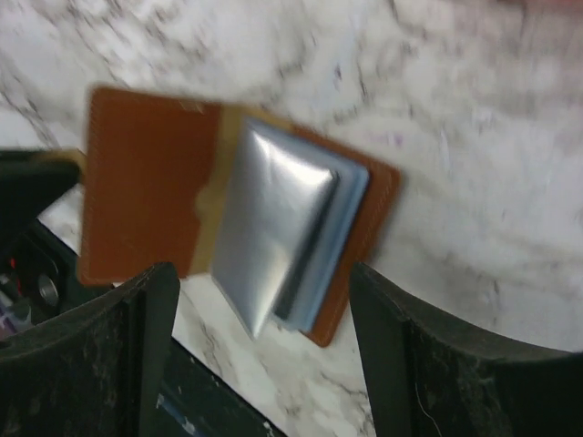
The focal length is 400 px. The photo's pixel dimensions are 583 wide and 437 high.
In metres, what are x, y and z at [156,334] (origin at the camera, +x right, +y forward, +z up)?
(-0.041, 0.119, -0.036)

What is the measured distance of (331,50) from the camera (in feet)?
0.567

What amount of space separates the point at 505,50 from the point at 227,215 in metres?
0.141

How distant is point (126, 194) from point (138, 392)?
0.100 metres

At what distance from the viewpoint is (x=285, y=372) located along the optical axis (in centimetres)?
23.5

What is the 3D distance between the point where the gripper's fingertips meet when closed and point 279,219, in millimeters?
42

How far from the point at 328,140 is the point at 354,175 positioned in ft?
0.080

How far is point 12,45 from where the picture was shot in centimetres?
29.4

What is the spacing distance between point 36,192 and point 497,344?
0.650 feet

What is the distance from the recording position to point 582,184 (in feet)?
0.461

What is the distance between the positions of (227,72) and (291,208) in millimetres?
82

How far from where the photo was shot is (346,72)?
0.172m

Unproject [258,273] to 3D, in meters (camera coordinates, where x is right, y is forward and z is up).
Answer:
(-0.017, 0.196, -0.027)

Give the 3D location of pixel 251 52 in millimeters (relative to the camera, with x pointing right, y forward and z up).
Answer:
(-20, 192, 81)

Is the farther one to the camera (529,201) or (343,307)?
(343,307)

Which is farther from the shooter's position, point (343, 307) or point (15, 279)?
point (15, 279)

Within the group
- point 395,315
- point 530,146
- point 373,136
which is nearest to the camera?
point 395,315

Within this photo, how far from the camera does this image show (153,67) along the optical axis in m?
0.227

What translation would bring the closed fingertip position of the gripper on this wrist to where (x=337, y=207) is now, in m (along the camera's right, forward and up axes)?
(0.031, 0.024, 0.025)

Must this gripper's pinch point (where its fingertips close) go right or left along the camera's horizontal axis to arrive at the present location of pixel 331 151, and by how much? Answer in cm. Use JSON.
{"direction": "right", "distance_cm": 2.9}

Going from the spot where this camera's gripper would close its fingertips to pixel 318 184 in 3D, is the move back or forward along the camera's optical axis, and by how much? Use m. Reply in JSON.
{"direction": "forward", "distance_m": 0.020}

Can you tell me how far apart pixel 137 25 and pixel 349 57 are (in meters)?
0.134

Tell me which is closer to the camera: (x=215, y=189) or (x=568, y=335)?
(x=568, y=335)

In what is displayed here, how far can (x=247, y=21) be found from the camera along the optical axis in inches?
7.45

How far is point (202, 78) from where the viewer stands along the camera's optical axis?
0.693ft

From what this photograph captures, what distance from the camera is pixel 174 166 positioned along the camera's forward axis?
0.602ft

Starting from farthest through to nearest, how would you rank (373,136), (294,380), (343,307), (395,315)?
(294,380), (343,307), (373,136), (395,315)
